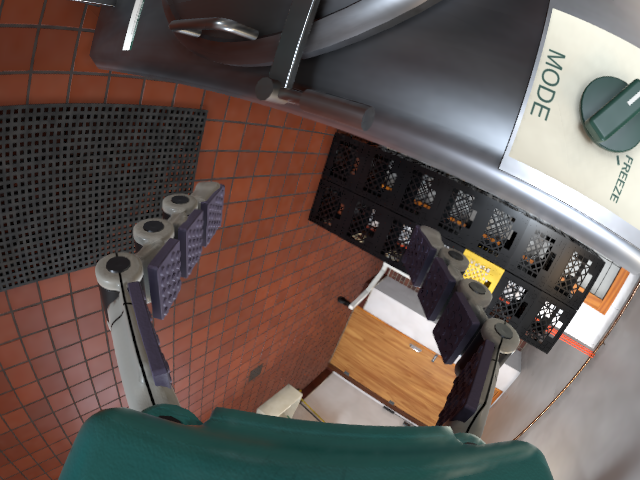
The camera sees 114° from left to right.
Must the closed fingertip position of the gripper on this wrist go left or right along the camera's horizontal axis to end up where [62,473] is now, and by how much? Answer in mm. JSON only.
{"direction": "left", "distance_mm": 33}

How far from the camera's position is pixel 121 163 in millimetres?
956

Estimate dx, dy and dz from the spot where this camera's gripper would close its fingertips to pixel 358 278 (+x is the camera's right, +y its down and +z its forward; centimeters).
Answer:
(48.6, 48.8, 384.9)

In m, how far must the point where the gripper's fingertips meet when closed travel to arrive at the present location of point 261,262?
1.919

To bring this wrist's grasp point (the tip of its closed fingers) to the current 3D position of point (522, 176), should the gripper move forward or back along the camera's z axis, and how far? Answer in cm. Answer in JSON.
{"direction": "forward", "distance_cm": 3.8}

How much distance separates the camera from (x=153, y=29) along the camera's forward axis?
0.397 m

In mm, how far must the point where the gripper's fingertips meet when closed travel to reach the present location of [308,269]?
2520

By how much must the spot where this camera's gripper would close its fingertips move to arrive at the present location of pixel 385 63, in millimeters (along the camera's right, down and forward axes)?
(53, -138, 77)

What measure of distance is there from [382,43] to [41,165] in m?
1.029

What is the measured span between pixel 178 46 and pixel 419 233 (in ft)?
1.393

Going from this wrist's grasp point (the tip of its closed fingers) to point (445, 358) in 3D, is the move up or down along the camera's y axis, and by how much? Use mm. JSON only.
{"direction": "down", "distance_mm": 47}

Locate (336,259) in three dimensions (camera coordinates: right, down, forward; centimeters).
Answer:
(15.8, 18.7, 306.9)

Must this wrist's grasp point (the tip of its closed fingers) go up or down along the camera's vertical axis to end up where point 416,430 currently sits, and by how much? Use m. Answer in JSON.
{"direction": "down", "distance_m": 0.037}

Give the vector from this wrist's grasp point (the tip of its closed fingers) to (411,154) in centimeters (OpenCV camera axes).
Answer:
(8.0, -7.1, 11.5)

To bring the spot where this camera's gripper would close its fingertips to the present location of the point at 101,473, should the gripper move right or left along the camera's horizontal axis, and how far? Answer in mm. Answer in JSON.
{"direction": "left", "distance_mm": 26}

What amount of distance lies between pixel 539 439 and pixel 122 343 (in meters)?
3.075

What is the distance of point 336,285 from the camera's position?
11.255ft

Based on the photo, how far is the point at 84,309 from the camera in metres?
1.057

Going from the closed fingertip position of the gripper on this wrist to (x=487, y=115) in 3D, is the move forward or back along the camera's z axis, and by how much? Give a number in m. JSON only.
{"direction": "forward", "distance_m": 0.045}

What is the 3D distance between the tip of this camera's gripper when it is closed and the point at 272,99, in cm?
14.5
